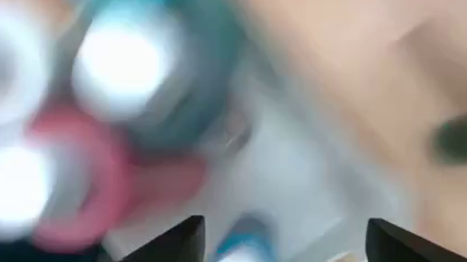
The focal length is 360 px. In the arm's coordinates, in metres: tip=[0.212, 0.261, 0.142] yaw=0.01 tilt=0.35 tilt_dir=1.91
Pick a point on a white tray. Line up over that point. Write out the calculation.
White tray: pixel (298, 178)
Going straight down, the gripper lands at: (293, 190)
Offset right in the image ≈ 0.004 m
Offset up in the image ≈ 0.009 m
Image right, in the arm's axes = (cos(yaw), sin(yaw)) = (cos(0.01), sin(0.01)) = (1.000, 0.010)
Image up, in the arm's axes = (-sin(yaw), cos(yaw)) = (-0.010, 1.000)
Move = offset right × image right + offset up × image up = 0.004 × (1.000, 0.010) + 0.009 × (-0.010, 1.000) = (0.004, 0.009) m
Goal = tip + move = (0.212, 0.261) + (0.004, 0.009) = (0.216, 0.270) m
Distance to move = √(0.004² + 0.009²) = 0.010 m
Lined up to begin with (within 0.02 m)? 0.010 < 0.02, so yes
